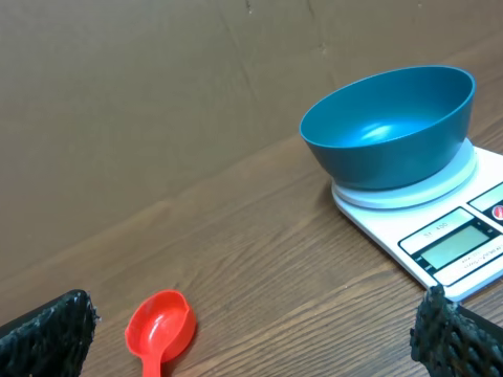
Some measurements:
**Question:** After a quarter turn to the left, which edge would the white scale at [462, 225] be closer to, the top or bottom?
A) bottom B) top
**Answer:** B) top

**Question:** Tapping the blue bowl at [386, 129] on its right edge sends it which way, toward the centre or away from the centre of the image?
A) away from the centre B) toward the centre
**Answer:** B) toward the centre

